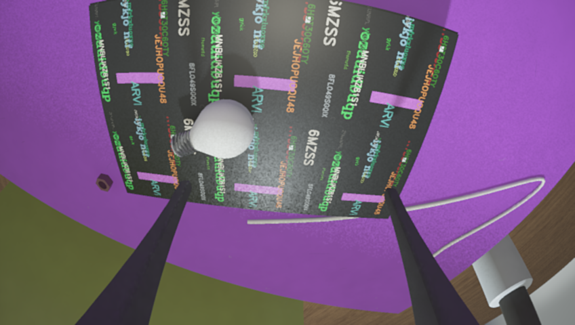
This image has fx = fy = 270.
Q: Who's farther from the camera here, the nut located at 102,184 or the spot at pixel 469,272?
A: The spot at pixel 469,272.
Q: Not the pixel distance, the real one: how far is the nut located at 102,184 from the bulb located at 217,131, in centimetres?
A: 14.7 centimetres.
Q: how far away is the bulb located at 217,131 from the camera in this shot
(Unit: centimetres)
A: 10.5 centimetres.
Q: How long would a straight line from the spot at pixel 469,272 to the book located at 299,89 be, in centimetres?
A: 233.9 centimetres.
Q: How far is the spot at pixel 329,249 away from the spot at pixel 309,34, in centimetres?
A: 17.8 centimetres.
